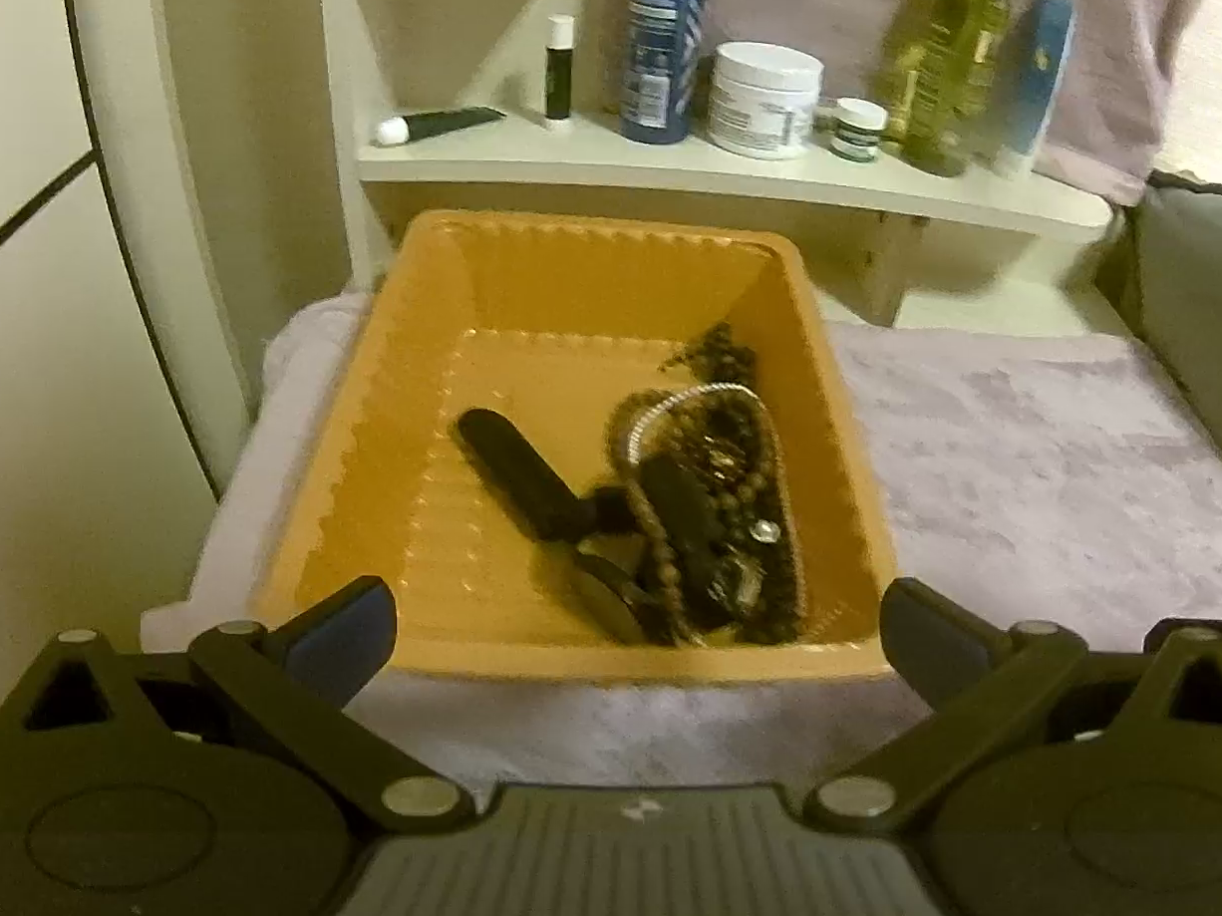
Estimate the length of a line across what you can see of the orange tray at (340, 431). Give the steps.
Real size ≈ 21.0 cm
Edge pixels: (319, 434), (871, 469)
Size in the image = √((871 − 319)² + (469 − 434)²) = 553 px
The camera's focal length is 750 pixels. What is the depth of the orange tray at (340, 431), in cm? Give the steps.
Distance = focal length × real size / size in the image = 750 × 21.0 / 553 = 28.5 cm
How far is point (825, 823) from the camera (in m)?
0.056
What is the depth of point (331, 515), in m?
0.241
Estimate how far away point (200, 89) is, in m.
0.415
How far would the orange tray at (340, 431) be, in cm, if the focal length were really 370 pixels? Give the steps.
Distance = focal length × real size / size in the image = 370 × 21.0 / 553 = 14.1 cm
